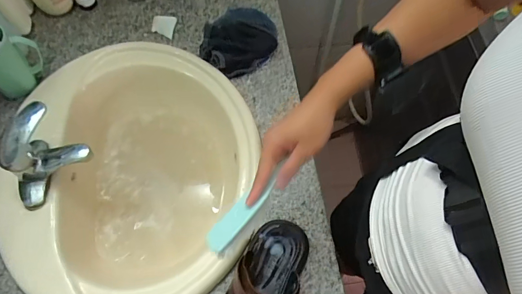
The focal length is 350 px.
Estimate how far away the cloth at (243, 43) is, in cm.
69.8
